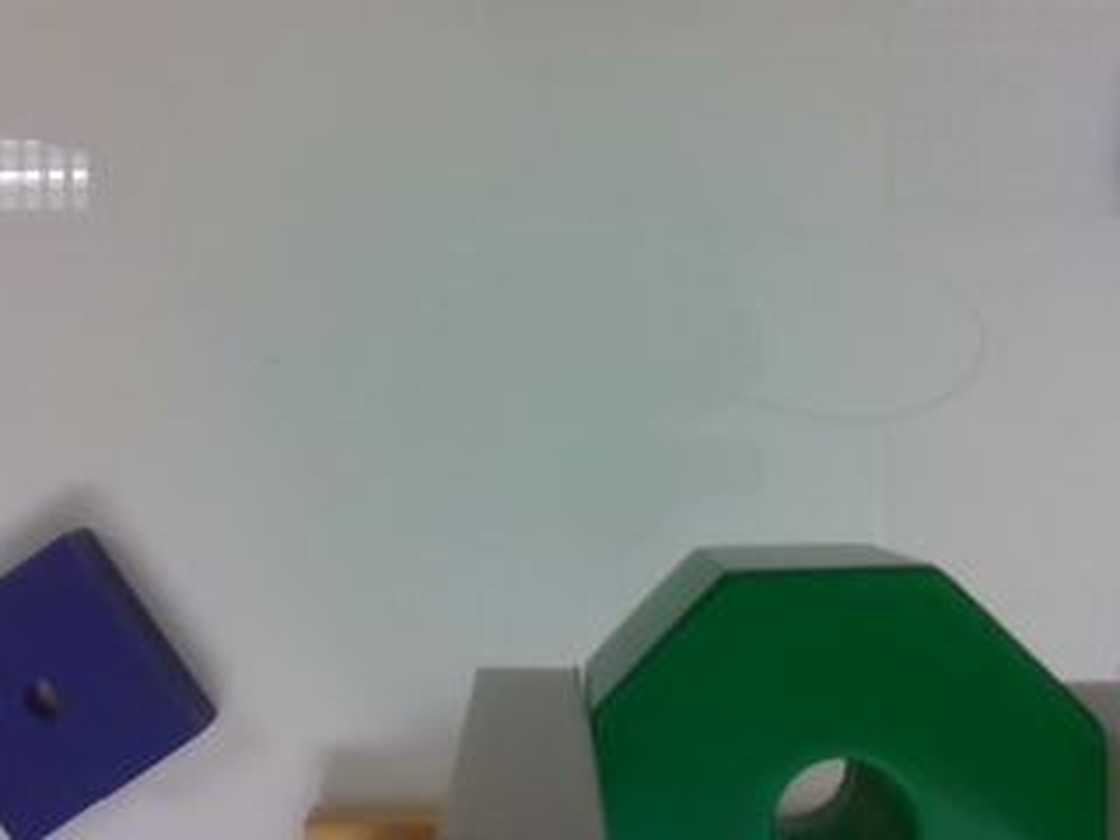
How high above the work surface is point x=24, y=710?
roughly 0.017 metres
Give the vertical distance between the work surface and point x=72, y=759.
roughly 0.017 metres
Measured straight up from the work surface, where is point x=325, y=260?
roughly 0.000 metres
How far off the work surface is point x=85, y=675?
roughly 0.017 metres
